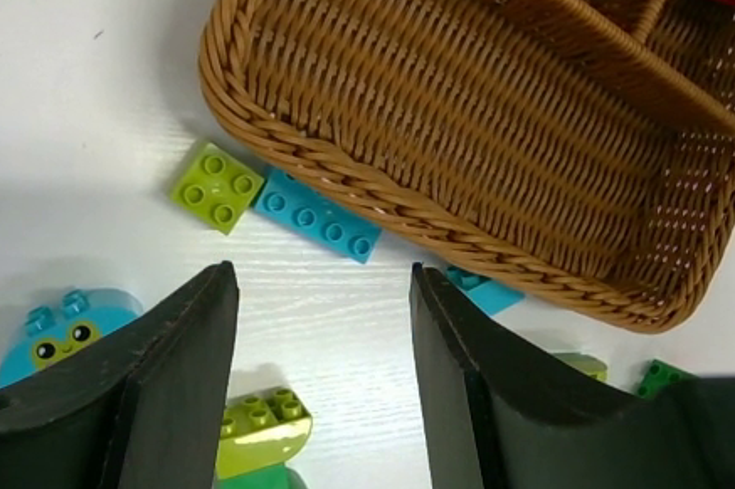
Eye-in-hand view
Query: If a laser dot intended for the small light blue lego at (488, 293) fell on the lime-on-green lego at (219, 187), would the dot be off to the left or right of where it should be?
Result: left
Query: If the small light blue lego at (488, 293) gets towed away from the middle of the image, which side goes last, right or left?
Result: left
Query: Starting a slow downward pan at the top of the picture, which would a viewer see before the other: the lime-on-green lego at (219, 187) or the small light blue lego at (488, 293)?
Result: the lime-on-green lego
Query: Which side, left or right, should the arm veer to avoid clipping the lime-on-green lego at (219, 187)?
Result: right
